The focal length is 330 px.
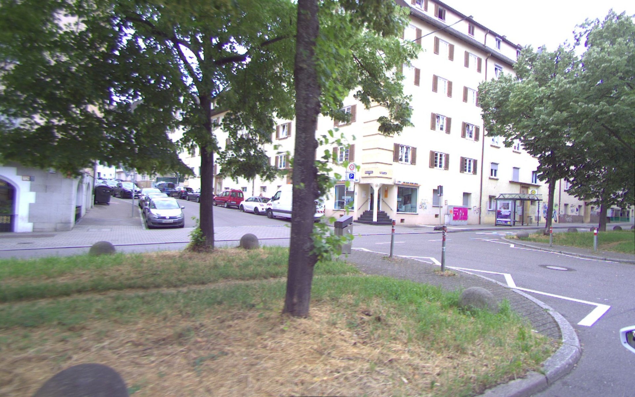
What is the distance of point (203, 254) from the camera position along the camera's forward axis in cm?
695

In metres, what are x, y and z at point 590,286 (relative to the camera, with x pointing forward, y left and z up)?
(6.30, -5.24, -1.58)

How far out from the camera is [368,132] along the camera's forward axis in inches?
953

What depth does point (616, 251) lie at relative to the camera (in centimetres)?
1195

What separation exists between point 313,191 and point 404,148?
77.9 ft

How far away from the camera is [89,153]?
4.38 metres

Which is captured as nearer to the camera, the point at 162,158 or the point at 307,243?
the point at 307,243

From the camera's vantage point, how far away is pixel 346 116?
563 cm

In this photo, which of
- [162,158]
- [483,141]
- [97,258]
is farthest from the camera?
[483,141]

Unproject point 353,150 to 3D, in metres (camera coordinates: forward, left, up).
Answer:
(25.23, -2.61, 3.74)

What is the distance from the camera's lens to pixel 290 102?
10.5ft

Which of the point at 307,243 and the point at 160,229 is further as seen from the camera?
the point at 160,229

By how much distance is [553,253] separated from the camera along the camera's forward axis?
11013mm

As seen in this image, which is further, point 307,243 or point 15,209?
point 15,209

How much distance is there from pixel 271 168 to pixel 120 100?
257 centimetres

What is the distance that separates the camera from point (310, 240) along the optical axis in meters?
3.29

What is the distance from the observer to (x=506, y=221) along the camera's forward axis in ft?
90.6

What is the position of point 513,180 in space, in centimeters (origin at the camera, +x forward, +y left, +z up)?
(3334, -1985, 202)

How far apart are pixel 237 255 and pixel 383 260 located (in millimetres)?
3456

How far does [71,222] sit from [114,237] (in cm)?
488

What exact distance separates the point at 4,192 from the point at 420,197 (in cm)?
2608

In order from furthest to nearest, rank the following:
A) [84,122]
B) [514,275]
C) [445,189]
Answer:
1. [445,189]
2. [514,275]
3. [84,122]

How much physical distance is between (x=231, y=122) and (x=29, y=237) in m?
10.6
